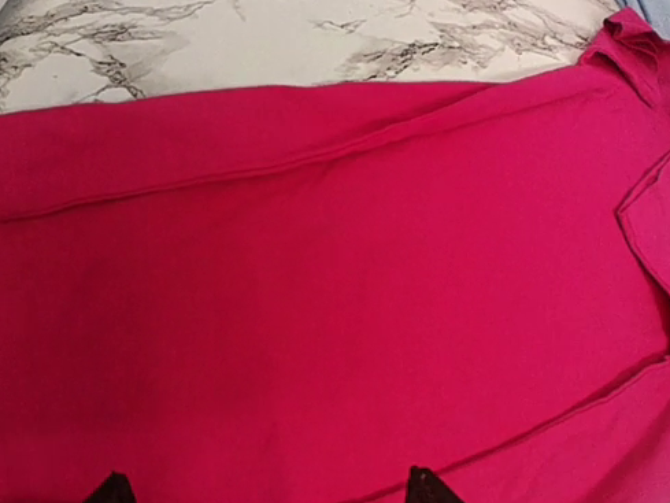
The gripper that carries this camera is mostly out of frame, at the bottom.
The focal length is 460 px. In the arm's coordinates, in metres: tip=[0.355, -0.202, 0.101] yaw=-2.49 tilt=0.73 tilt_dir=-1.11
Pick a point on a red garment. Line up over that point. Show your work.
Red garment: pixel (255, 302)
Where the gripper would land: (234, 446)
Gap right in the picture: about 0.010 m
Gap up in the picture: about 0.062 m
Picture right, in the arm's axes = (cos(yaw), sin(yaw)) = (cos(-2.49), sin(-2.49)) = (-0.795, -0.606)
Picture up, in the arm's axes = (-sin(yaw), cos(yaw)) = (0.606, -0.795)
Move = gap right * picture right + gap up * picture up = 0.010 * (-0.795, -0.606) + 0.062 * (0.606, -0.795) = (0.030, -0.055) m
New position = tip + move = (0.355, -0.202) + (0.030, -0.055) = (0.385, -0.257) m
Distance to move = sqrt(0.030^2 + (-0.055)^2) = 0.063 m
Lined up before moving (within 0.02 m)? 0.063 >= 0.02, so no
